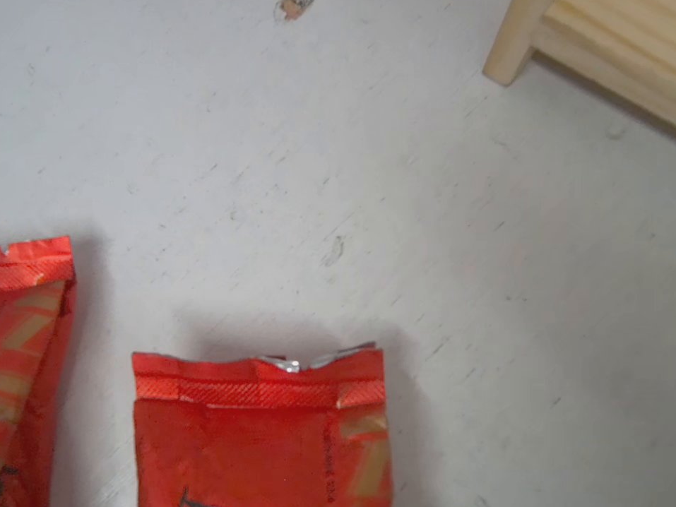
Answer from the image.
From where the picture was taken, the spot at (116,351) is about one hundred twelve millimetres away.
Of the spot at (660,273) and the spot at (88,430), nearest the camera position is the spot at (88,430).
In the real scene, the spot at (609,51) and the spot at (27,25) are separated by one hundred sixty-four millimetres, point to point.
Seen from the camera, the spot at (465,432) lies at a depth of one hundred fifteen millimetres.
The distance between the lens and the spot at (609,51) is one hundred twenty-nine millimetres.
